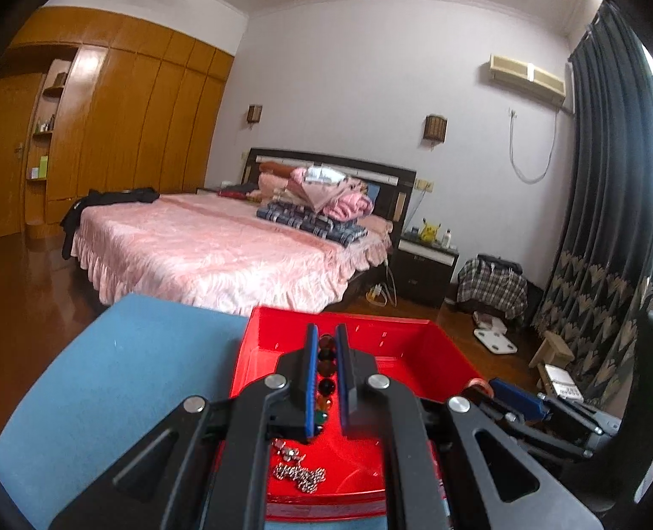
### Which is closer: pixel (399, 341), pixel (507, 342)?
Pixel (399, 341)

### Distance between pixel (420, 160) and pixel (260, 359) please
229.2 centimeters

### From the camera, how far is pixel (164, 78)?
203.8 centimeters

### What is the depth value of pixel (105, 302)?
73.1 centimeters

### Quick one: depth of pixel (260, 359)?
30.0 centimeters

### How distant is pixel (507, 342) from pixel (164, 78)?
426.6 centimeters

